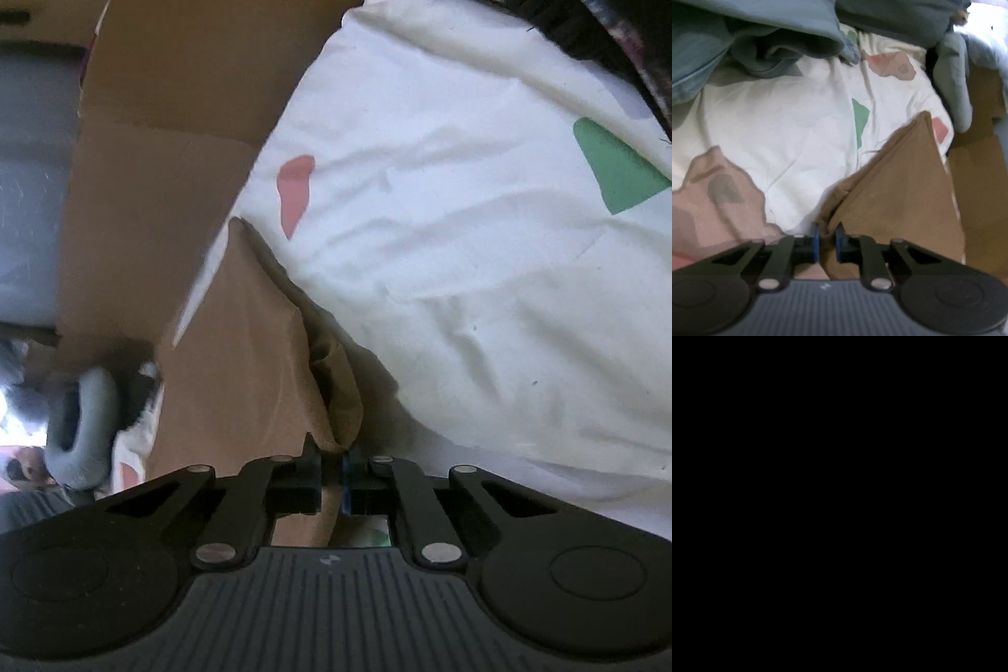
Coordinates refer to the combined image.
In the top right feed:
> The white bed sheet at 781,134 is how far from the camera?
[A] 7.6 centimeters
[B] 32.5 centimeters
[C] 15.7 centimeters
[C] 15.7 centimeters
> What is the direct line distance between the cardboard box at 982,165 and the white bed sheet at 781,134?
[A] 240.6 centimeters
[B] 154.0 centimeters
[C] 98.6 centimeters
[D] 63.1 centimeters
[D] 63.1 centimeters
> Could you work out the distance between the spot at pixel 901,271 and the spot at pixel 775,191?
[A] 11.0 centimeters
[B] 1.2 centimeters
[C] 2.6 centimeters
[D] 5.3 centimeters
[A] 11.0 centimeters
> what depth is the cardboard box at 982,165 at
[A] 25.1 centimeters
[B] 50.7 centimeters
[B] 50.7 centimeters
> What's the range from the camera to the spot at pixel 844,174?
[A] 12.7 centimeters
[B] 19.3 centimeters
[B] 19.3 centimeters
> I'm checking: the spot at pixel 901,271 further than 3 centimeters from the camera?
[A] Yes
[B] No
[A] Yes
> Is the spot at pixel 775,191 less than 10 centimeters from the camera?
[A] No
[B] Yes
[A] No
